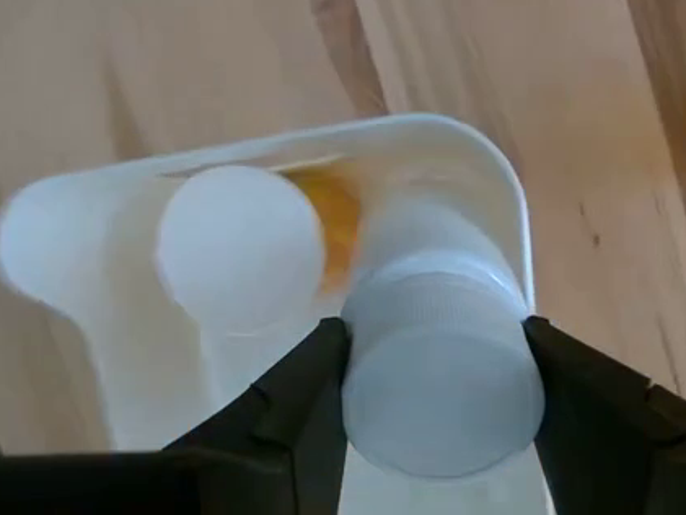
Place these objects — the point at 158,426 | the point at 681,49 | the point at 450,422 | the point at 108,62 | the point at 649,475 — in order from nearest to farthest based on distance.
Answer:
the point at 649,475 → the point at 450,422 → the point at 681,49 → the point at 158,426 → the point at 108,62

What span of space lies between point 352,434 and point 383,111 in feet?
0.434

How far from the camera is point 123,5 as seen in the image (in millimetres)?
218

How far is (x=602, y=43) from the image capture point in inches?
6.68

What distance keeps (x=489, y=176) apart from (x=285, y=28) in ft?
0.356

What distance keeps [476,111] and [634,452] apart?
0.145 m

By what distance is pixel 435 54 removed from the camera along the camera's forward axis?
18.6 centimetres

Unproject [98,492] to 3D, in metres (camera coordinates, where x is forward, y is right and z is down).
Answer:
(0.037, -0.016, 0.016)

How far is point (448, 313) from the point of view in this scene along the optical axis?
0.086 meters

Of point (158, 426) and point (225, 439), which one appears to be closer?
point (225, 439)

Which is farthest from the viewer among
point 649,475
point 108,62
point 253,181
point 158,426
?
point 108,62

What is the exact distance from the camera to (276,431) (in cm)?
6.4

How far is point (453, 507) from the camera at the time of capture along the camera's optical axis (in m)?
0.196

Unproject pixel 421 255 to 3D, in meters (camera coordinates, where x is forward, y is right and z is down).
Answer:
(0.102, 0.015, -0.001)

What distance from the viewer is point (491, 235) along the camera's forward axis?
0.119 meters

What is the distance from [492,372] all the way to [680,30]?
0.490ft

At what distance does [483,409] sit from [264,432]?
41 mm

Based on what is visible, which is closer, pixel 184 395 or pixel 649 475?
pixel 649 475

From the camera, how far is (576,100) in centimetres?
17.4

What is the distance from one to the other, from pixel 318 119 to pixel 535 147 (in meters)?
0.081

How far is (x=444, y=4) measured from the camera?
0.599ft

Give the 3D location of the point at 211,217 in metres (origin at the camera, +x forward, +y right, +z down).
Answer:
(0.135, -0.032, -0.010)
